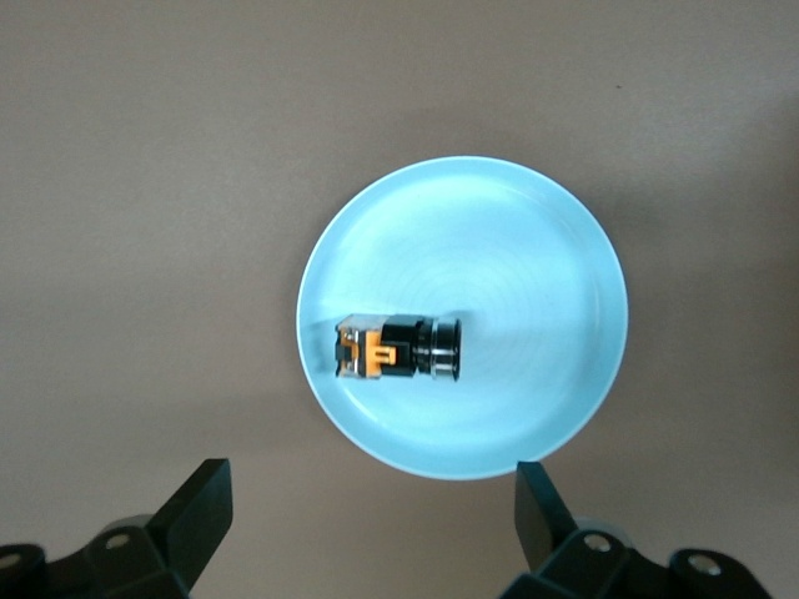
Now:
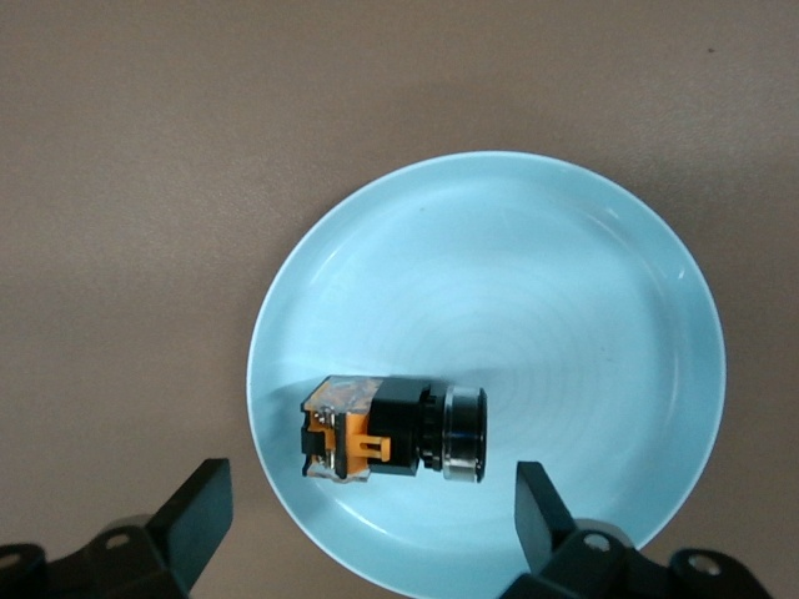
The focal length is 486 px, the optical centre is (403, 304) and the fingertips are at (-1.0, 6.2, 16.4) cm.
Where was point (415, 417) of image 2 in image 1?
[412, 335]
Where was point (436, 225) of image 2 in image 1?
[429, 207]
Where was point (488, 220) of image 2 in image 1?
[467, 204]
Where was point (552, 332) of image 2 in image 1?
[511, 285]
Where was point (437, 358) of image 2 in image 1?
[429, 302]
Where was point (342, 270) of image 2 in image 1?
[362, 238]
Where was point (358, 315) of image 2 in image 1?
[373, 270]
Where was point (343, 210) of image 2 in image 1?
[364, 196]
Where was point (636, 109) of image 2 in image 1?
[568, 128]
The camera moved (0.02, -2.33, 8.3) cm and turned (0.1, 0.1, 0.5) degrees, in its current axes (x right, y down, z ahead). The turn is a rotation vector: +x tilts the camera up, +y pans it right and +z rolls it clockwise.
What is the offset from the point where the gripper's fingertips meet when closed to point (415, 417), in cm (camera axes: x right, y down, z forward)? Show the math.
In image 1: (412, 335)
Lens distortion: small
Corrected for the turn = (412, 335) rotated by (-0.1, -0.1, -0.5) degrees = (411, 336)
Shift in y = 336 − 417 = -81 px
Pixels from centre = 336 − 304 = 32 px
Depth = (focal length × move down − pixels from centre × move ahead) / shift = (486 × (-2.33) − 32 × 8.3) / (-81) = (-1132.38 − 265.6) / (-81) = -1397.98 / (-81) = 17.3 cm
Right of the camera = (x − centre x) × depth / focal length = (415 − 403) × 17.3 / 486 = 0.4 cm
Down from the camera = (y − centre y) × depth / focal length = (417 − 304) × 17.3 / 486 = 4.0 cm
From the fingertips = (right, down, depth) − fingertips = (0.4, 4.0, 17.3) − (-1.0, 6.2, 16.4) = (1.4, -2.2, 0.9) cm
Between the fingers? no
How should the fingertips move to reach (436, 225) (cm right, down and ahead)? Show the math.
In image 1: (429, 207)
Lens distortion: small
Corrected for the turn = (429, 207) rotated by (-0.1, -0.1, -0.5) degrees = (427, 208)
Shift in y = 208 − 225 = -17 px
Pixels from centre = 208 − 304 = -96 px
Depth = (focal length × move down − pixels from centre × move ahead) / shift = (486 × (-2.33) − (-96) × 8.3) / (-17) = (-1132.38 − (-796.8)) / (-17) = -335.58 / (-17) = 19.7 cm
Right of the camera = (x − centre x) × depth / focal length = (436 − 403) × 19.7 / 486 = 1.3 cm
Down from the camera = (y − centre y) × depth / focal length = (225 − 304) × 19.7 / 486 = -3.2 cm
From the fingertips = (right, down, depth) − fingertips = (1.3, -3.2, 19.7) − (-1.0, 6.2, 16.4) = (2.3, -9.4, 3.3) cm
Between the fingers? no
